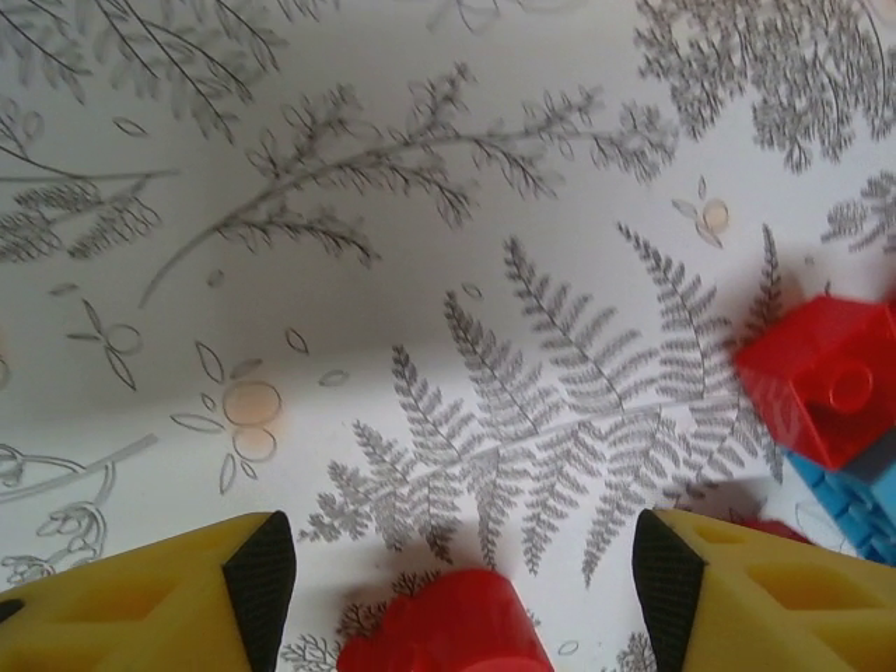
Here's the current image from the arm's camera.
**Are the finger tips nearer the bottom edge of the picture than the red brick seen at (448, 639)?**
No.

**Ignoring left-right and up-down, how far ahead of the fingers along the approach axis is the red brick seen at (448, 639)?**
0.6in.

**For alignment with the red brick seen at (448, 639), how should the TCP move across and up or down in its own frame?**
0.1in to the left and 1.9in down.

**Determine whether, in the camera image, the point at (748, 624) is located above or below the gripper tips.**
Below.

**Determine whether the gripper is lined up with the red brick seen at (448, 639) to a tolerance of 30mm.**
No.

